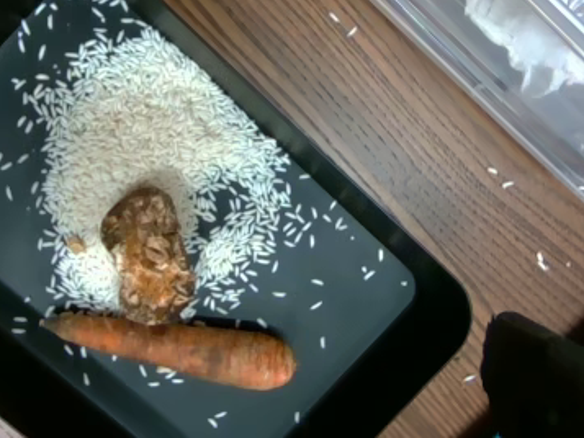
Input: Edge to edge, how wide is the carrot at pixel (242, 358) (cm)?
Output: About 2.1 cm.
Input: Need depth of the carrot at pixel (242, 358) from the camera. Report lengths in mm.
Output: About 257 mm.
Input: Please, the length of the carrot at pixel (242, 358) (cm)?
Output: About 12.3 cm.
